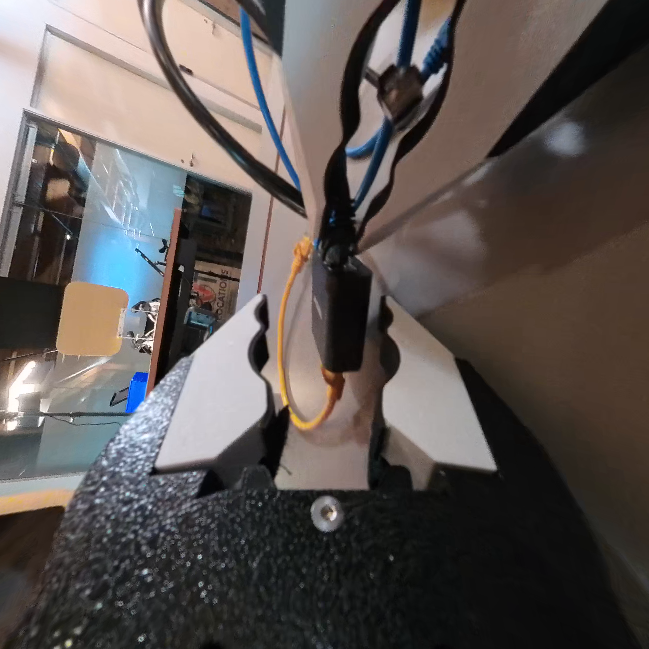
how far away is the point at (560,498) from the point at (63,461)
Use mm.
It's about 4315 mm.
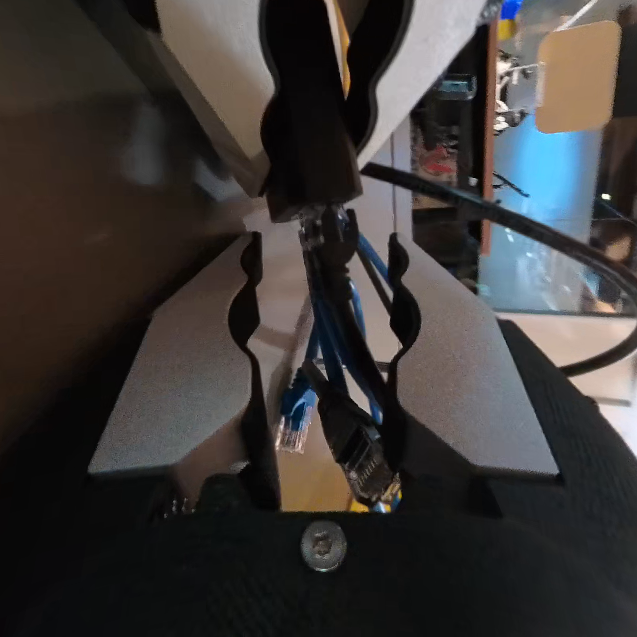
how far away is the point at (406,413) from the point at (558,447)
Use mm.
It's about 25 mm.
